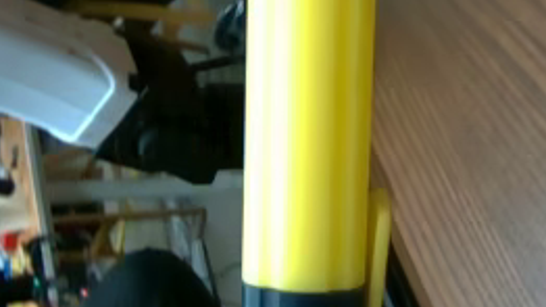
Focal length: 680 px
- What is the true 3D distance from the surface at (459, 147) to the surface at (536, 203), in cm? Round it.
- That's roughly 7 cm.
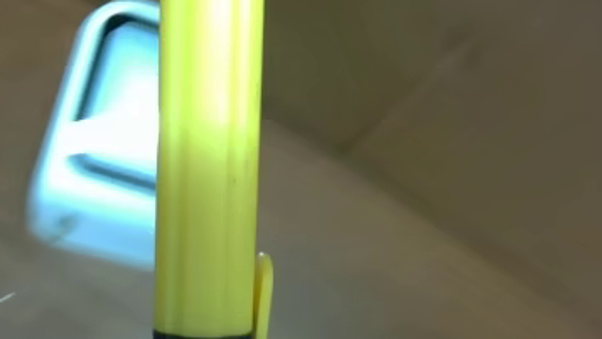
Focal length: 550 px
- What is the true 3D distance from the surface at (171, 48) to the surface at (363, 86), in cm? Round it.
- That's roughly 27 cm.
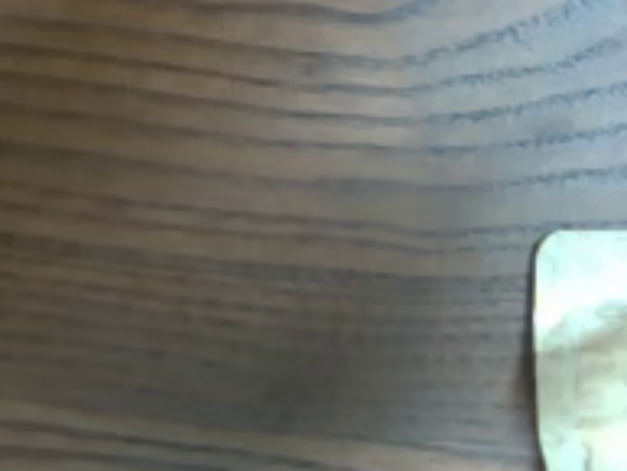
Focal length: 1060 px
- What is the true 3D distance from the surface at (514, 459) to the surface at (102, 47), in cm? Round it.
- That's roughly 14 cm.
